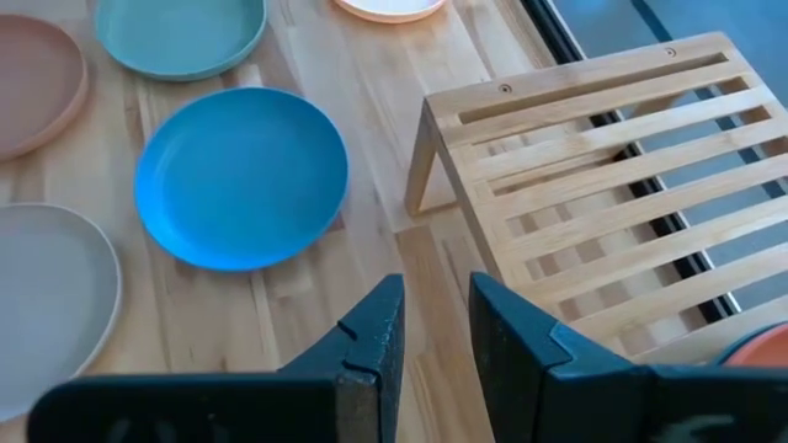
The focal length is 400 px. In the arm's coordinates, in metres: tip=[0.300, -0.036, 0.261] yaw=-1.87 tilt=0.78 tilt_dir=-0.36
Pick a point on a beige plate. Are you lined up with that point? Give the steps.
Beige plate: pixel (58, 259)
Where the gripper would land if lowered straight down: (392, 367)
Gap right in the picture ≈ -0.309 m
Gap up in the picture ≈ 0.088 m
Picture right, in the arm's axes = (cos(yaw), sin(yaw)) = (cos(-1.87), sin(-1.87)) = (-0.295, -0.956)
Picture up, in the arm's axes = (-sin(yaw), cos(yaw)) = (0.956, -0.295)
Move = gap right × picture right + gap up × picture up = -0.309 × (-0.295, -0.956) + 0.088 × (0.956, -0.295) = (0.175, 0.269) m
New position = tip + move = (0.300, -0.036) + (0.175, 0.269) = (0.475, 0.233) m
Length of the move = √(0.175² + 0.269²) = 0.321 m
Lined up (within 0.02 m)? 0.321 ≥ 0.02, so no
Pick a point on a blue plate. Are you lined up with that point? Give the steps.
Blue plate: pixel (241, 170)
Where the gripper would land if lowered straight down: (392, 367)
Gap right in the picture ≈ -0.158 m
Gap up in the picture ≈ 0.188 m
Picture right, in the arm's axes = (cos(yaw), sin(yaw)) = (cos(-1.87), sin(-1.87)) = (-0.295, -0.956)
Picture up, in the arm's axes = (-sin(yaw), cos(yaw)) = (0.956, -0.295)
Move = gap right × picture right + gap up × picture up = -0.158 × (-0.295, -0.956) + 0.188 × (0.956, -0.295) = (0.226, 0.096) m
New position = tip + move = (0.300, -0.036) + (0.226, 0.096) = (0.526, 0.060) m
Length of the move = √(0.226² + 0.096²) = 0.246 m
Lined up (within 0.02 m)? 0.246 ≥ 0.02, so no
